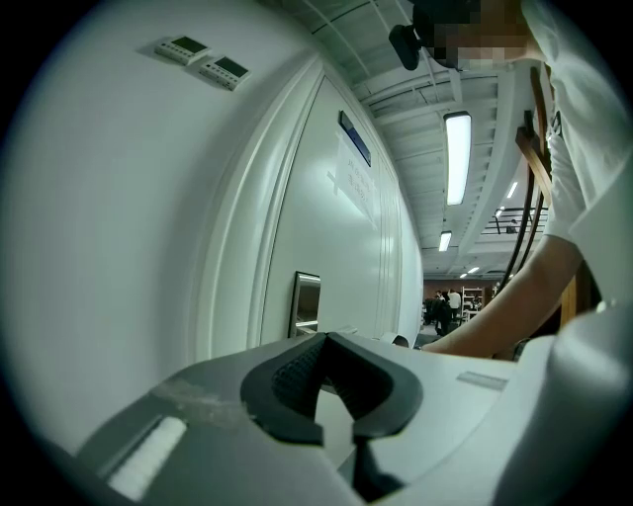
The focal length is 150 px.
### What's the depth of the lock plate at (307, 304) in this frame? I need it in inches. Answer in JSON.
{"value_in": 11.6}

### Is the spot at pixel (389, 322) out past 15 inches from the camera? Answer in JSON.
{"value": true}

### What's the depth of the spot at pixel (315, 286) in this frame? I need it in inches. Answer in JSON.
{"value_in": 12.5}

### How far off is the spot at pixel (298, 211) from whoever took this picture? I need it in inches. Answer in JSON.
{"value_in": 11.7}

